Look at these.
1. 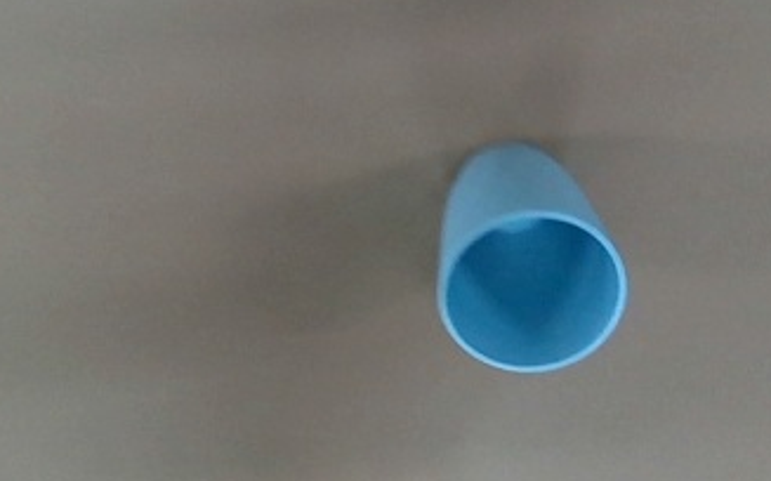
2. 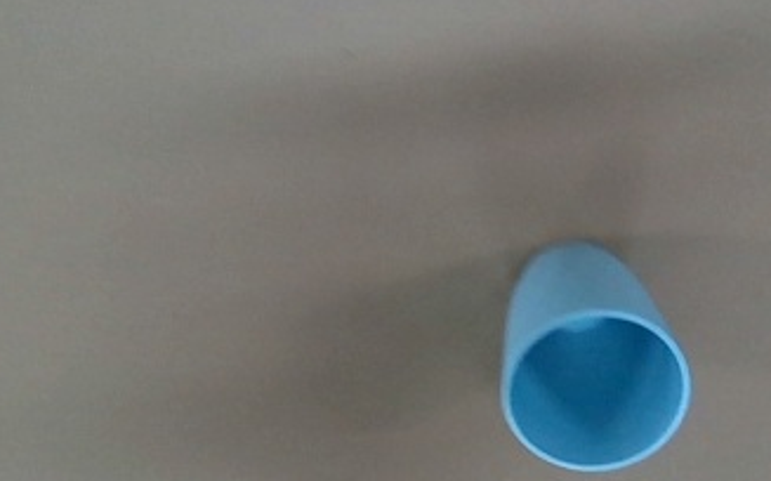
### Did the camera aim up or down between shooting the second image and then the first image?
down

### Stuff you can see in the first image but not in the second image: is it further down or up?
down

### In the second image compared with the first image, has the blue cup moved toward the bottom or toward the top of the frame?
toward the bottom

